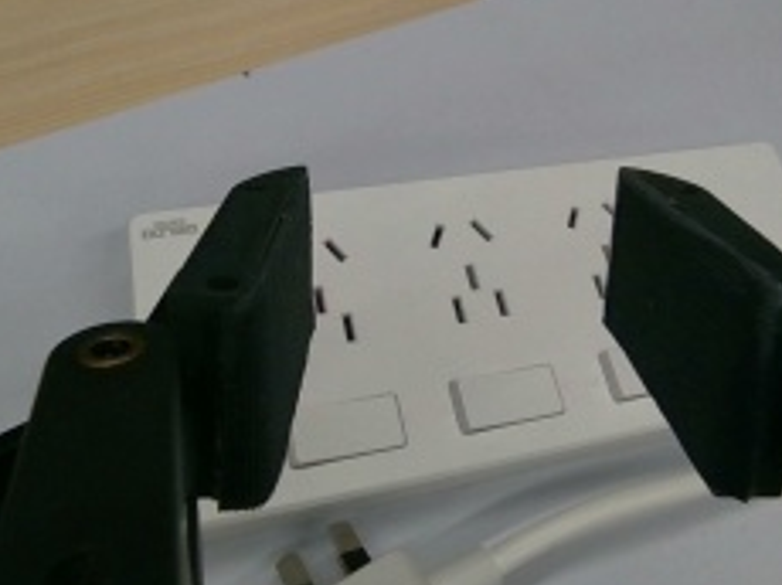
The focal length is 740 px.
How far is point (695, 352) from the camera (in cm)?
9.0
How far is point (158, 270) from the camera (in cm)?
19.9
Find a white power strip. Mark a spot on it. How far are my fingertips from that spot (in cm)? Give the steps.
Where the fingertips would meet: pixel (477, 234), depth ≈ 11.2 cm
White power strip: pixel (467, 382), depth ≈ 19.4 cm
Forward = object depth - fingertip depth = 19.4 - 11.2 = 8.2 cm
Right of the fingertips ≈ 0.5 cm
Down from the fingertips ≈ 4.0 cm
Distance = sqrt(forward^2 + right^2 + down^2) = sqrt(8.2^2 + 0.5^2 + 4.0^2) = 9.1 cm
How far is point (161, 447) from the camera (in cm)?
6.0
